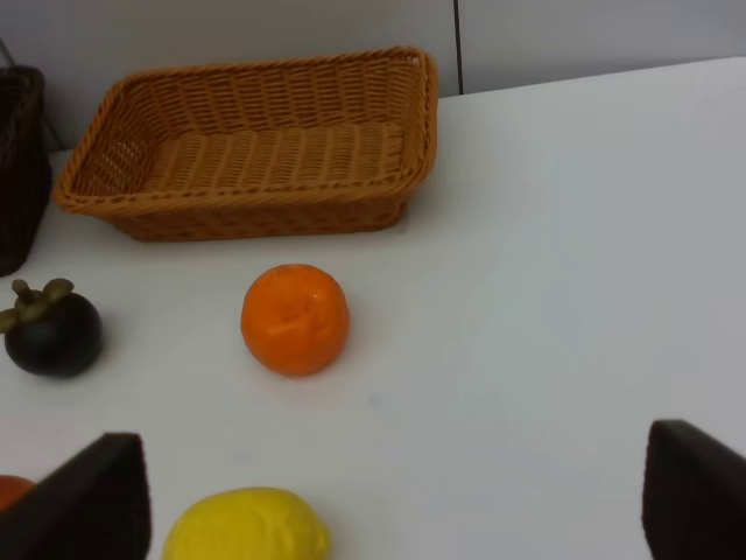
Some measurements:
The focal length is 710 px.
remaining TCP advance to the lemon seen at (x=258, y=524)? 0.175 metres
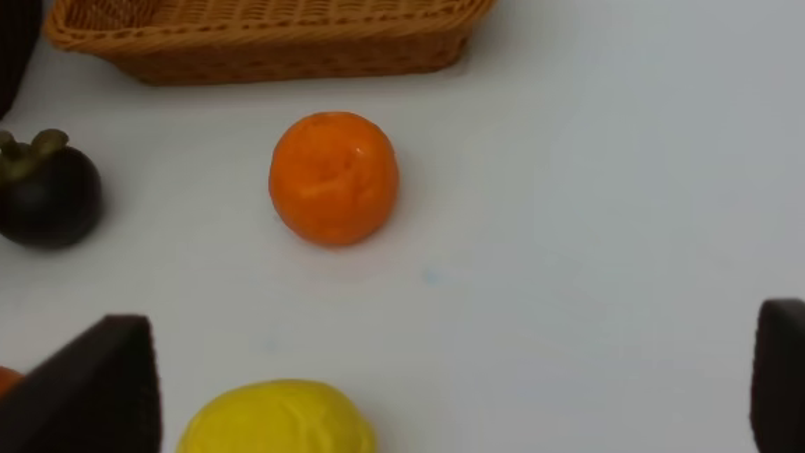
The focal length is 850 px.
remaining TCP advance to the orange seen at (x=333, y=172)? 0.305 metres
